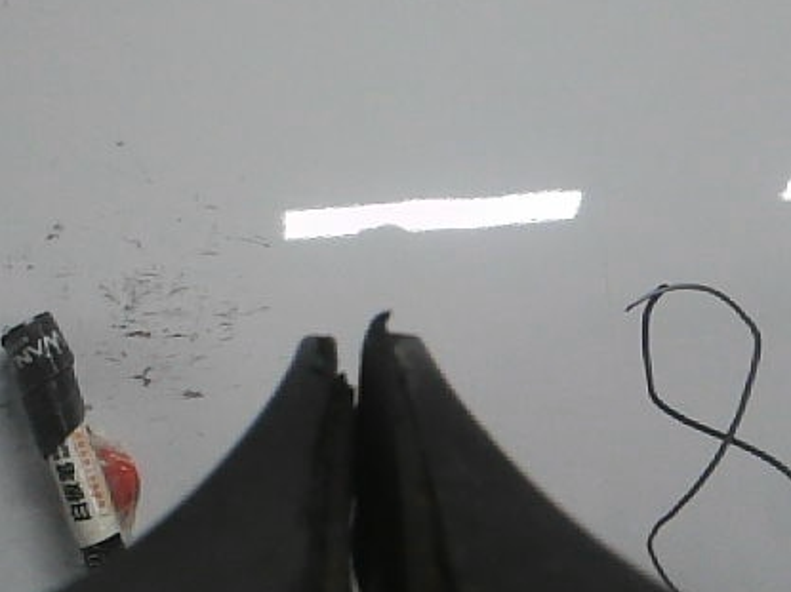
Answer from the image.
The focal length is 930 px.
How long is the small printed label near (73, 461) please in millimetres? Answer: 37 mm
